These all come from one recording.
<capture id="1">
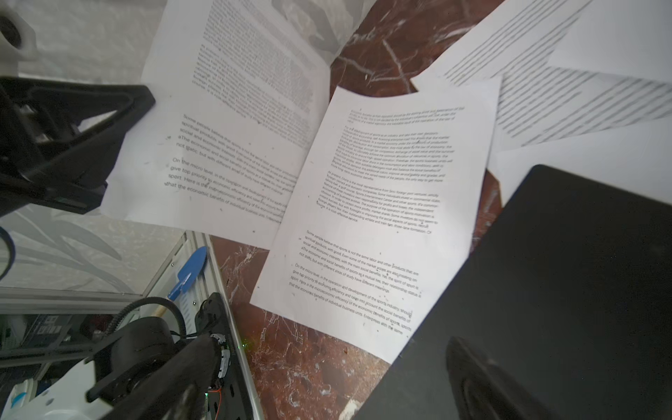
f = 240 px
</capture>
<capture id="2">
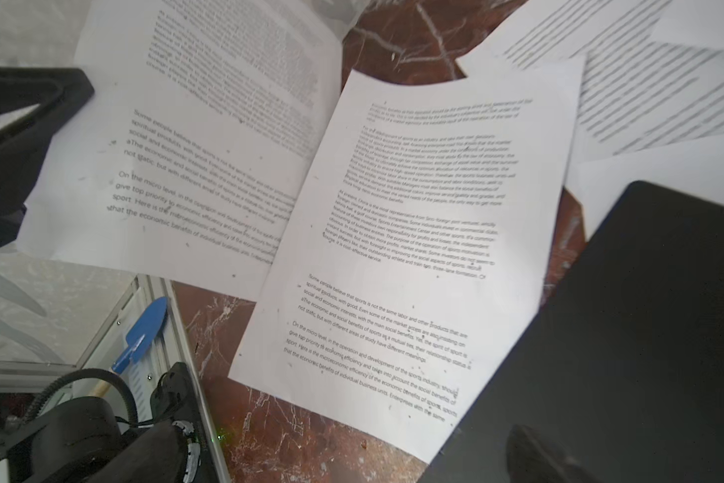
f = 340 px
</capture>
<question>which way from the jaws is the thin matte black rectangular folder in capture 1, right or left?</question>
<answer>right</answer>
